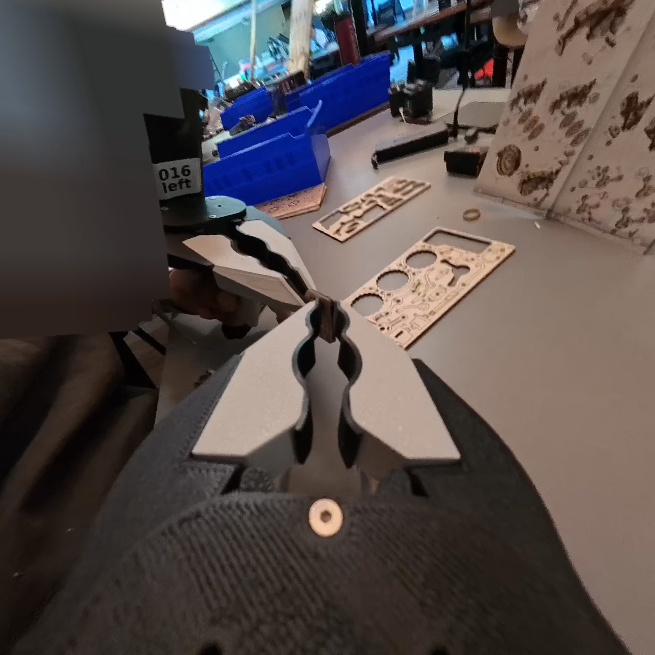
How far is the spot at <563, 296> located from the spot at <356, 177>?
[A] 421 millimetres [B] 914 millimetres
A
Range to the spot at <421, 117>?
[A] 902 millimetres [B] 632 millimetres
B
Tell me the distance between the camera and the spot at <377, 151>.
[A] 1260 millimetres [B] 806 millimetres [C] 1972 millimetres [D] 515 millimetres
D
Does the spot at <356, 177> or the spot at <118, 419> sit farther from the camera?
[A] the spot at <356, 177> [B] the spot at <118, 419>
A
